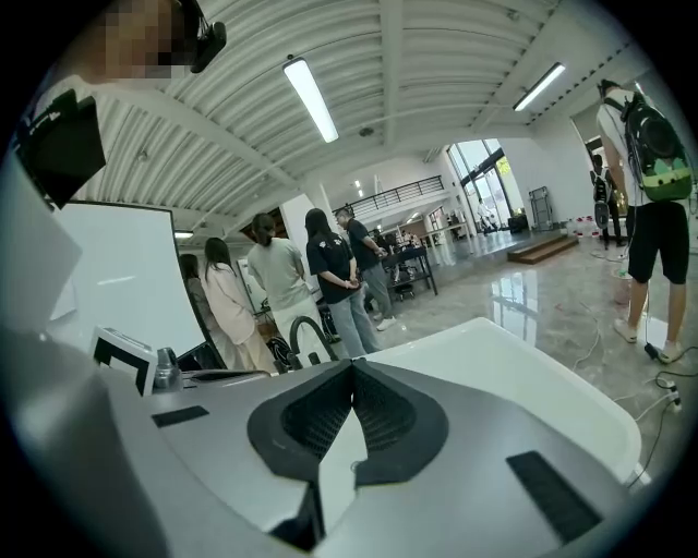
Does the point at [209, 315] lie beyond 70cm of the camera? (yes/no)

Yes.

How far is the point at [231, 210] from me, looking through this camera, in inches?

Looks like 113.6in.

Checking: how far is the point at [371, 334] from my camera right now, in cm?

Roughly 155.4cm from the viewpoint.

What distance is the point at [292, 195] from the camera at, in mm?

Estimated at 3000mm.

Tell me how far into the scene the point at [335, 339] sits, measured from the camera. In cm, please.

216.0cm, roughly.

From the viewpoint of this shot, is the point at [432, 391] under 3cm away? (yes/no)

No.

